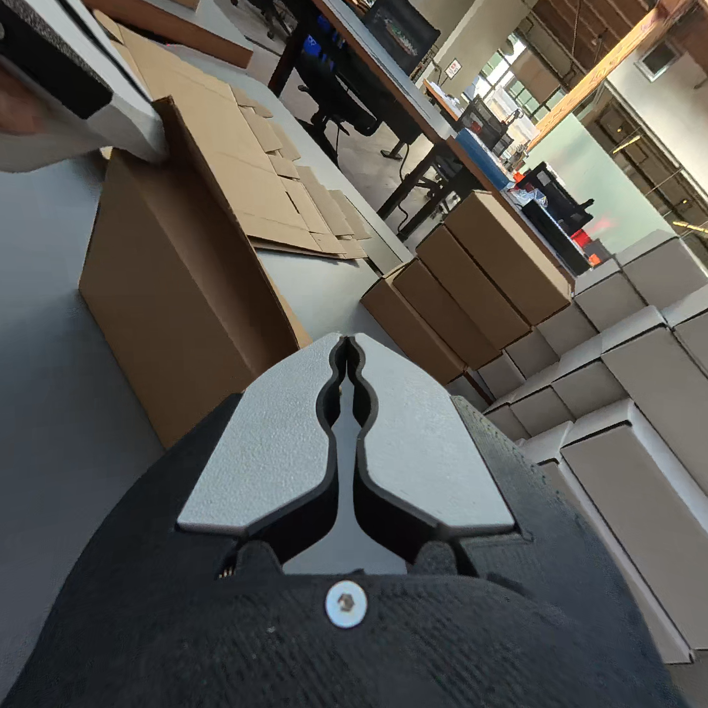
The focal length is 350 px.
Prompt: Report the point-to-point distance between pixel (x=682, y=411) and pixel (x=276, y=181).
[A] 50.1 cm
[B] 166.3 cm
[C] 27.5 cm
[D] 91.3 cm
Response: A

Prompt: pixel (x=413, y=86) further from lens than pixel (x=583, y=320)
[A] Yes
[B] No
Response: A

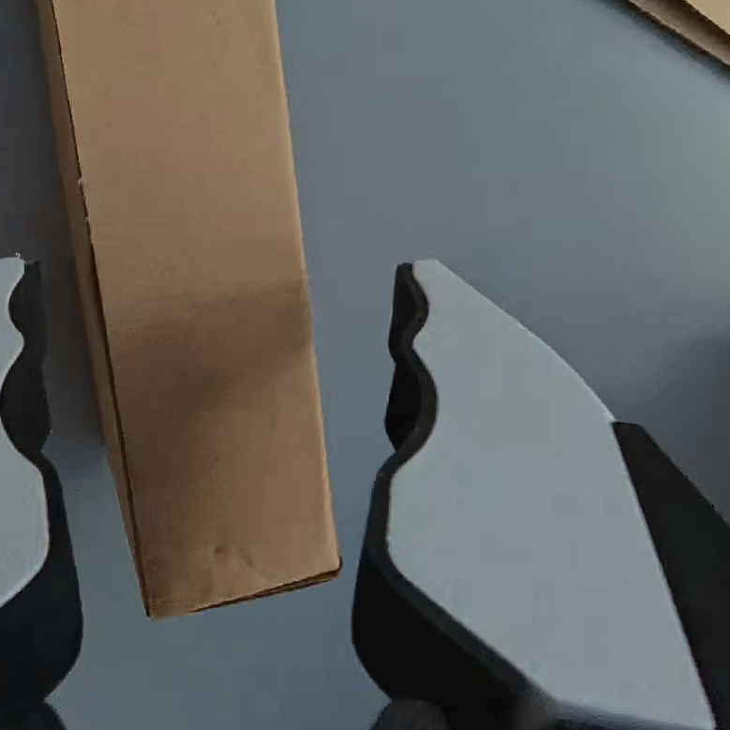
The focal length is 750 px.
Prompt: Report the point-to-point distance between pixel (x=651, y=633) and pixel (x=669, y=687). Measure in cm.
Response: 0.5 cm

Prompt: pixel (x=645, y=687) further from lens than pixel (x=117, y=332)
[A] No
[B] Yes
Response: A

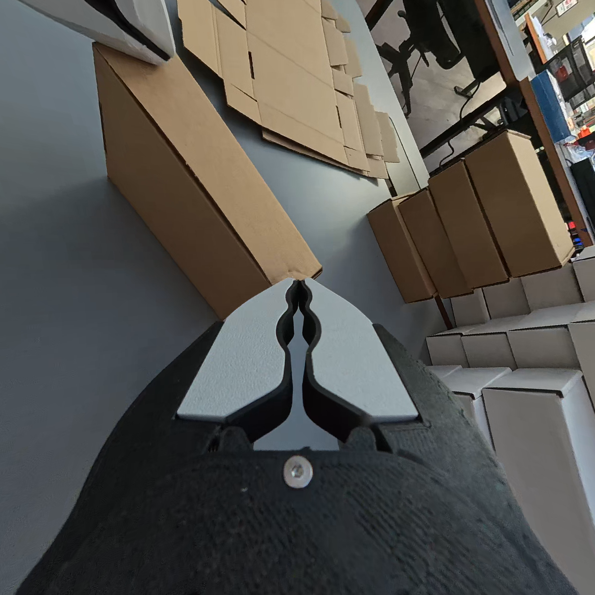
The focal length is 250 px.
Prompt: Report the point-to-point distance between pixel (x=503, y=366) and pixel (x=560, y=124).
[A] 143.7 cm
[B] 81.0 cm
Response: A

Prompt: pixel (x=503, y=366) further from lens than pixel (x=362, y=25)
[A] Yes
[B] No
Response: B

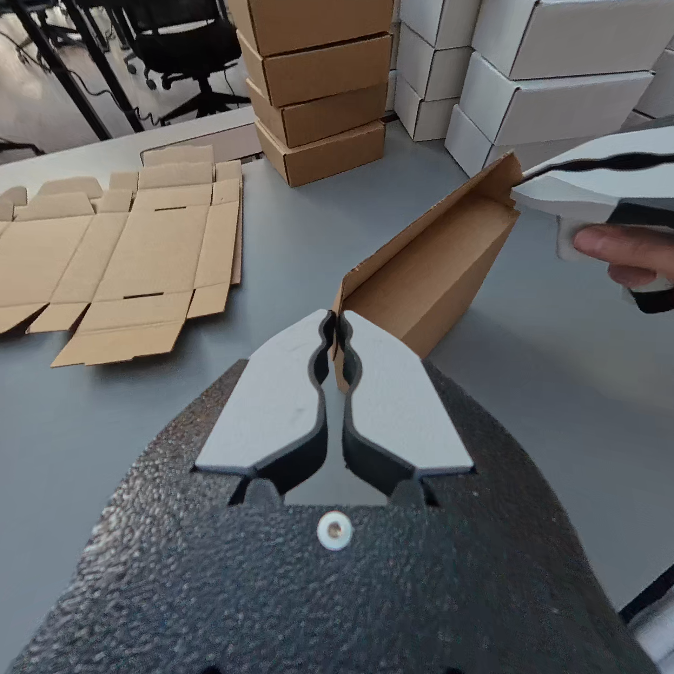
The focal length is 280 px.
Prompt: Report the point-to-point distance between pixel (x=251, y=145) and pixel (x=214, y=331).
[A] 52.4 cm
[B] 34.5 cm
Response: B

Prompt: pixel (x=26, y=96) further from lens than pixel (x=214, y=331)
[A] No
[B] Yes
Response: B

